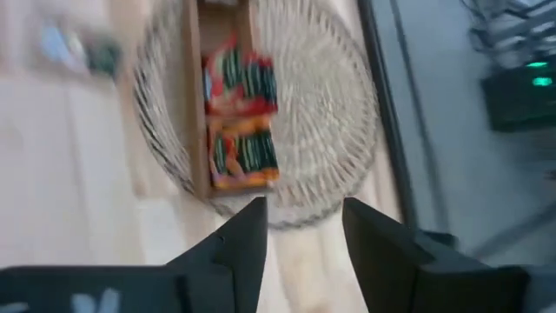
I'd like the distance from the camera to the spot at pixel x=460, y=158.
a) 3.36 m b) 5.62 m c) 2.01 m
c
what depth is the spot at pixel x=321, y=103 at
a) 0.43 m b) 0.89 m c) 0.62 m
a
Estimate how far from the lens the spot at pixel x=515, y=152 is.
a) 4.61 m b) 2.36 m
b
